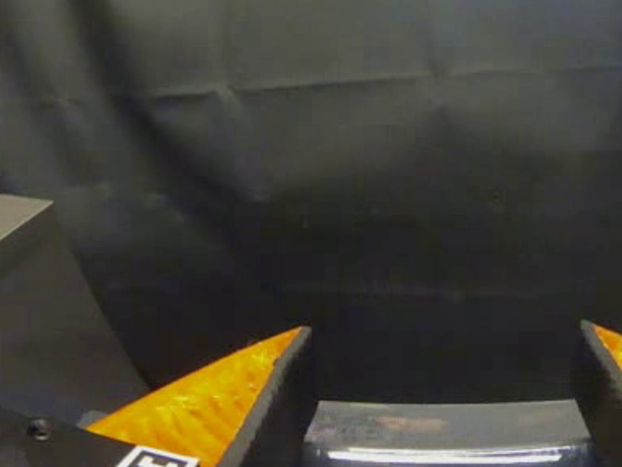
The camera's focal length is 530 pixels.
Query: The spot at pixel (323, 84) to the spot at pixel (542, 338), how far in inches? Just the number.
Result: 23.9
Query: Depth of the spot at pixel (369, 327) minus depth of the spot at pixel (323, 84) in inches? Just the number.
Result: 6.4
Query: How far apart, point to point, are the spot at pixel (369, 327) and the spot at pixel (448, 252) in inches? Just the number.
Result: 8.1
Query: Report the depth value at the spot at pixel (235, 29). Answer in inches. Just the number.
Result: 28.0
Query: Between the spot at pixel (584, 88) and the spot at pixel (235, 29), how far is it in inches? Just the number.
Result: 20.3
Query: Judging by depth only, is the spot at pixel (584, 88) nearer to the viewer than the spot at pixel (448, 252)? Yes or no?
Result: Yes
Query: Can you tell how far the spot at pixel (362, 84) is from the camera in inches? Just the number.
Result: 27.9
